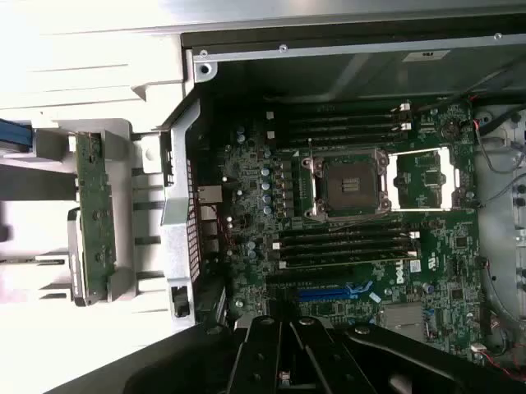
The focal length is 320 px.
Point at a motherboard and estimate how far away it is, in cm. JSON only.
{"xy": [342, 217], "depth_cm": 35.4}
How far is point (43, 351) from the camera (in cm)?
37.3
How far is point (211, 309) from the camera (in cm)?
25.1
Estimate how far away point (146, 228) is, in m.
0.369
